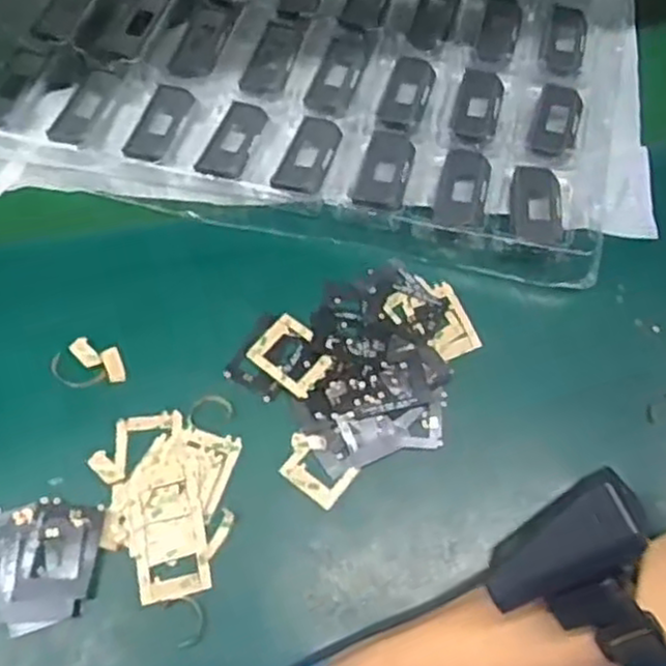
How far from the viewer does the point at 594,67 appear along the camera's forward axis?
59.3cm

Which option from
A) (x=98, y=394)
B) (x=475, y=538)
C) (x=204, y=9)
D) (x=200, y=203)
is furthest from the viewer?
(x=204, y=9)

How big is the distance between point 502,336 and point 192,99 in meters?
0.314

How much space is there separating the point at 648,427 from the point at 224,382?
0.937ft

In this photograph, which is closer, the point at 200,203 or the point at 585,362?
the point at 585,362

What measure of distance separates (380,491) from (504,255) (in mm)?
184

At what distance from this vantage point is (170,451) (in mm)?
483

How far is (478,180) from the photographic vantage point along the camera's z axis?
547mm

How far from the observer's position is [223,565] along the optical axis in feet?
1.499

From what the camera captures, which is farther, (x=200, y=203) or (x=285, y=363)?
(x=200, y=203)

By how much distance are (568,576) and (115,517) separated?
283 mm

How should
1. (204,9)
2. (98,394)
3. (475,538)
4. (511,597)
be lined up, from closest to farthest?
(511,597) < (475,538) < (98,394) < (204,9)

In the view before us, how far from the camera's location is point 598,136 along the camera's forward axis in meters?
0.557

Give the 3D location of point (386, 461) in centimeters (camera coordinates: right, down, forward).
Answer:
(3.6, 8.2, 47.6)

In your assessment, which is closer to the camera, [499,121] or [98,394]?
[98,394]

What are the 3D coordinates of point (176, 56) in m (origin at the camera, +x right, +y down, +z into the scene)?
(-0.127, -0.229, 0.616)

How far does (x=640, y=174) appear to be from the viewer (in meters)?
0.552

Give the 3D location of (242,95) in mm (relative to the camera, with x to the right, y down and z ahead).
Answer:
(-71, -193, 603)

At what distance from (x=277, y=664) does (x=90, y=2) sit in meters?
0.533

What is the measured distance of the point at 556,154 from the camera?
0.551 meters

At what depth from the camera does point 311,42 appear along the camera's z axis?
61.9 cm

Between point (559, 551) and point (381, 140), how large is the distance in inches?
14.81

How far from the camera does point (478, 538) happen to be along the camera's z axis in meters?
0.454
